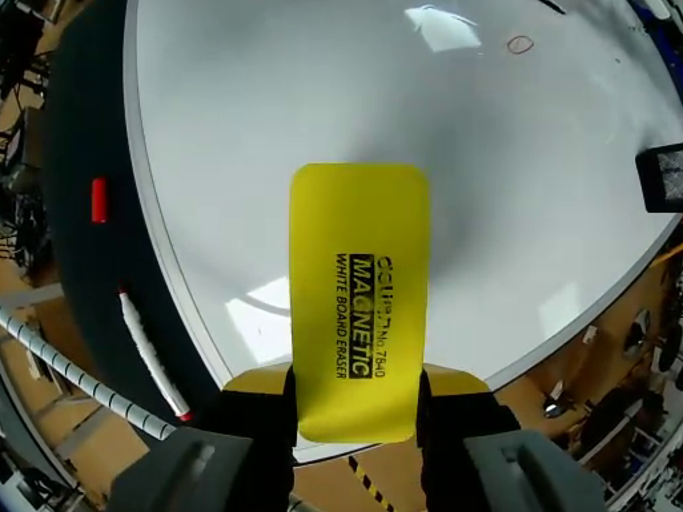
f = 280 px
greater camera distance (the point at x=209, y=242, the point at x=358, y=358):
the point at x=209, y=242
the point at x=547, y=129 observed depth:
172 mm
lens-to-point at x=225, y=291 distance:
184 mm
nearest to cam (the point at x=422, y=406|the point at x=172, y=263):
the point at x=422, y=406
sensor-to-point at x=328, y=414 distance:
88 mm
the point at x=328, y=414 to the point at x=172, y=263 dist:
160 mm
